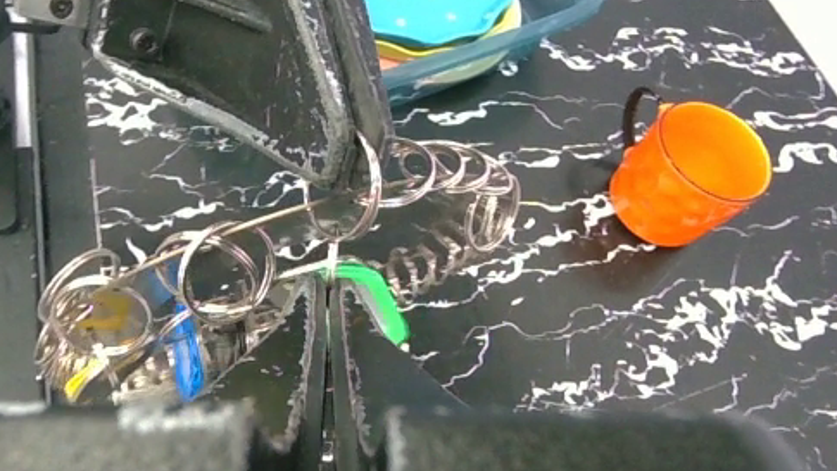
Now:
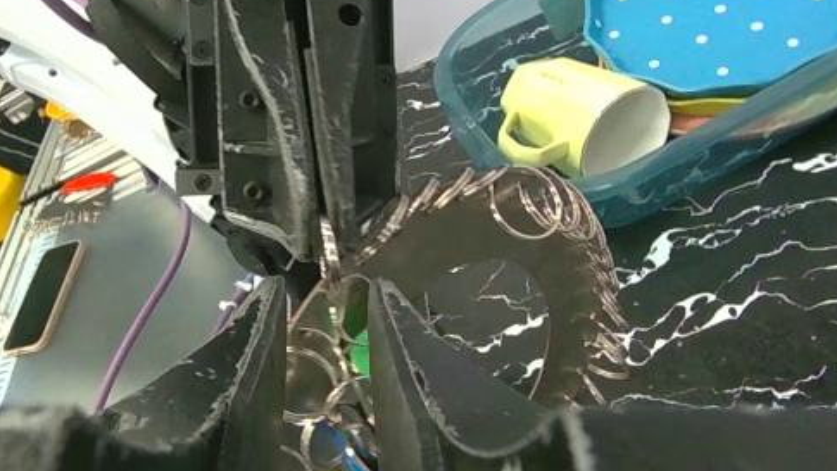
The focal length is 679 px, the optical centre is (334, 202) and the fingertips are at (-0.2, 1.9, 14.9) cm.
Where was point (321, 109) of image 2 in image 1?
out of view
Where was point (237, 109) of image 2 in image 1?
out of view
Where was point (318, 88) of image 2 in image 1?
out of view
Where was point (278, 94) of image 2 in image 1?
out of view
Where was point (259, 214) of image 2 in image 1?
[166, 79]
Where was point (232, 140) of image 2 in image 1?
out of view
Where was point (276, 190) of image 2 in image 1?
[189, 52]
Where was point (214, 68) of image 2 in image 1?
out of view
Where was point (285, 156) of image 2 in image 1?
[309, 45]
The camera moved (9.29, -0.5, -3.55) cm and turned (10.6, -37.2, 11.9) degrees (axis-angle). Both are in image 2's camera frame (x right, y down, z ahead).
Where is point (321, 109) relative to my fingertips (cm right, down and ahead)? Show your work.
In image 1: out of view, so can't triangulate
Estimated depth ≈ 17.5 cm
Right of the camera = (x − centre x) × depth / focal length = (321 − 334) × 17.5 / 679 = -0.3 cm
Down from the camera = (y − centre y) × depth / focal length = (109 − 202) × 17.5 / 679 = -2.4 cm
From the fingertips = (right, down, depth) − fingertips = (-0.3, -2.4, 17.5) − (-0.2, 1.9, 14.9) = (-0.1, -4.3, 2.6) cm
If I closed now, would that point be between the fingertips? no
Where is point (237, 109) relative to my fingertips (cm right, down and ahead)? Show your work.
In image 1: out of view, so can't triangulate
Estimated depth ≈ 22.0 cm
Right of the camera = (x − centre x) × depth / focal length = (237 − 334) × 22.0 / 679 = -3.1 cm
Down from the camera = (y − centre y) × depth / focal length = (109 − 202) × 22.0 / 679 = -3.0 cm
From the fingertips = (right, down, depth) − fingertips = (-3.1, -3.0, 22.0) − (-0.2, 1.9, 14.9) = (-2.9, -4.9, 7.1) cm
If I closed now, would that point be between the fingertips? no
